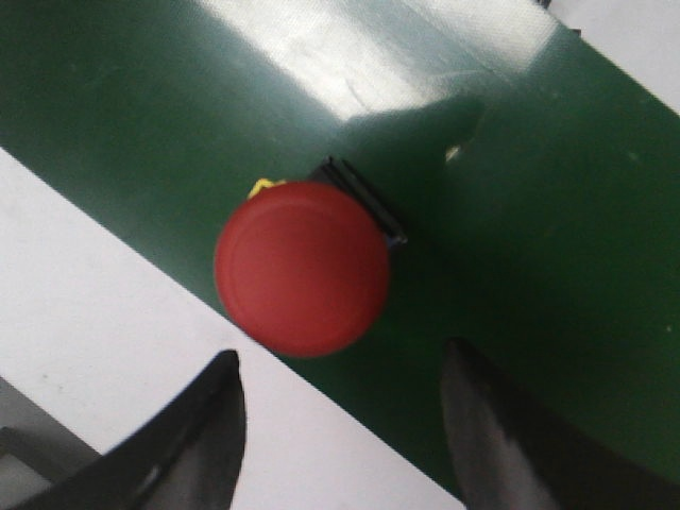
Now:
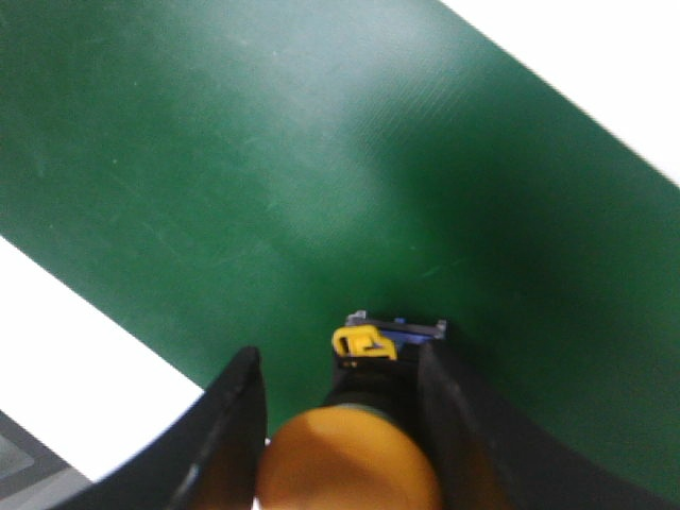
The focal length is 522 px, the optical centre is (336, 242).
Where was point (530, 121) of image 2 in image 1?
out of view
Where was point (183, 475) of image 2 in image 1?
on the gripper
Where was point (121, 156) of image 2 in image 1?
hidden
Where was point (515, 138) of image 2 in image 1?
out of view
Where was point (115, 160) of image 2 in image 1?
hidden
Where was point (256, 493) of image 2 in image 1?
on the gripper
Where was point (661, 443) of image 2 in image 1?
out of view
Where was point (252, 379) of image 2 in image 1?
on the gripper
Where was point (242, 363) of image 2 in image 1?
on the gripper
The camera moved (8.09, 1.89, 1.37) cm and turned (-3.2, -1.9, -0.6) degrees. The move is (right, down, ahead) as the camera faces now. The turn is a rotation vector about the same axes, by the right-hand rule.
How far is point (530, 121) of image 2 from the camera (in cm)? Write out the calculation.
In image 1: out of view, so can't triangulate
Estimated depth: about 14.8 cm
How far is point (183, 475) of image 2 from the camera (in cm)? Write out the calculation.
In image 1: it moves with the camera, so can't triangulate
Estimated depth: about 6.8 cm
